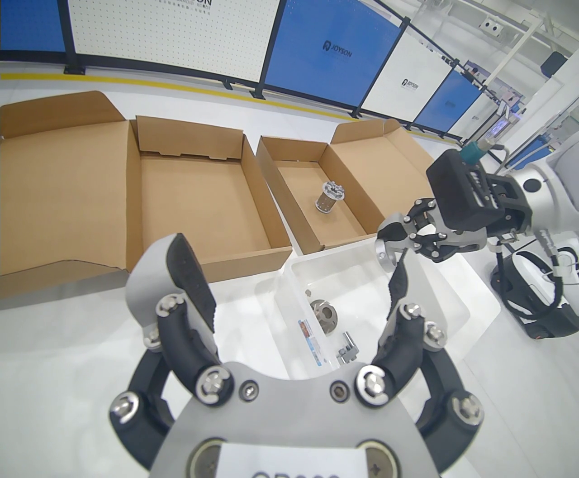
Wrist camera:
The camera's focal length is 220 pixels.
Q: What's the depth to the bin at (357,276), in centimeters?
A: It's roughly 44.8 cm from the lens.
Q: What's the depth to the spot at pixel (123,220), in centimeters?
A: It's roughly 27.1 cm from the lens.
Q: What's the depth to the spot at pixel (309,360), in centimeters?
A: It's roughly 28.6 cm from the lens.
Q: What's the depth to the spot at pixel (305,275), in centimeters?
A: It's roughly 35.9 cm from the lens.
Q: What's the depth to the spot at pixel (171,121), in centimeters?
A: It's roughly 39.7 cm from the lens.
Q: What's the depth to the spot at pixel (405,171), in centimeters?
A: It's roughly 58.9 cm from the lens.
